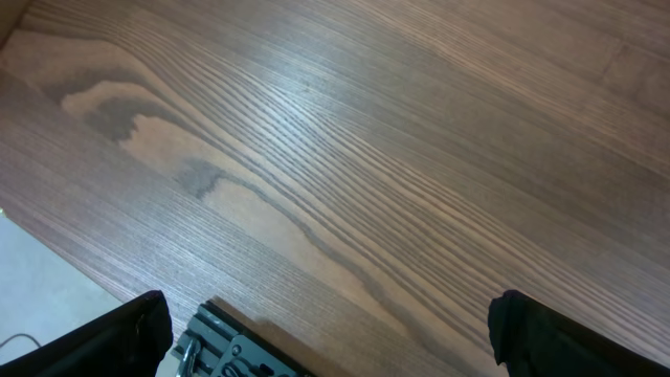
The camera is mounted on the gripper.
Input: Measure the straight-line distance from the surface at (43, 306) to the surface at (187, 130). Reply in plain English.
Output: I'd say 262 mm.
Input: what is the distance from camera to the surface at (542, 86) minus the distance to the surface at (89, 324)
Reply in plain English.
Output: Approximately 278 mm.
Input: Please tell me the depth of the surface at (419, 276) as seen from the camera. Reply in plain English.
Output: About 344 mm.
